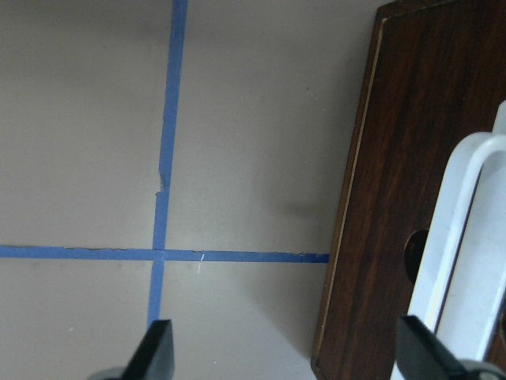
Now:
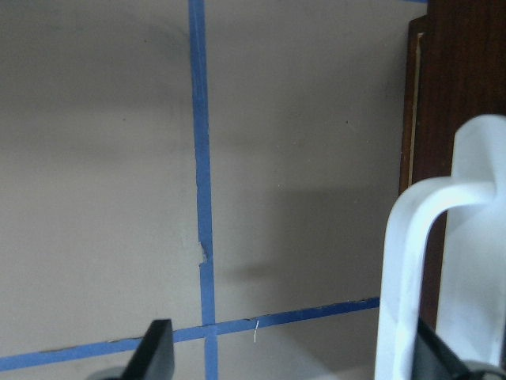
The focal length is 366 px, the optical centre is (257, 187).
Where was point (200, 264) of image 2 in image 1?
[157, 193]
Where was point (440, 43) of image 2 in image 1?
[397, 28]
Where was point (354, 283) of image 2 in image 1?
[296, 236]
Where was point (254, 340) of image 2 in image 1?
[198, 272]
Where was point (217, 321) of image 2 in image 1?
[166, 247]
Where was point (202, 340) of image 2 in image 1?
[150, 263]
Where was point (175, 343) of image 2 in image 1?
[126, 261]
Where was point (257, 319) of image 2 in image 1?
[202, 253]
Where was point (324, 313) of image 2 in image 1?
[264, 259]
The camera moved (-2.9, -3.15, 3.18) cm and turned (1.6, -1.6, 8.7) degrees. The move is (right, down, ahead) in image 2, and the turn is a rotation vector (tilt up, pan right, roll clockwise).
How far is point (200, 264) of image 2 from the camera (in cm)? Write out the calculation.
In image 1: (157, 193)
Lens distortion: small
With the camera's turn undone = (157, 193) rotated by (-1.6, 1.6, -8.7) degrees = (171, 217)
Parallax in y = 217 - 264 = -47 px
Pixels from centre = 217 - 187 = 30 px
Depth = (focal length × move down - pixels from centre × move ahead) / parallax = (366 × (-3.15) - 30 × 3.18) / (-47) = (-1152.9 - 95.4) / (-47) = -1248.3 / (-47) = 26.6 cm
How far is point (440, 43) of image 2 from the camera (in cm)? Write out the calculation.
In image 1: (397, 28)
Lens distortion: small
With the camera's turn undone = (397, 28) rotated by (-1.6, 1.6, -8.7) degrees = (382, 18)
Parallax in x = 382 - 440 = -58 px
Pixels from centre = 382 - 257 = 125 px
Depth = (focal length × move right - pixels from centre × move ahead) / parallax = (366 × (-2.9) - 125 × 3.18) / (-58) = (-1061.4 - 397.5) / (-58) = -1458.9 / (-58) = 25.2 cm
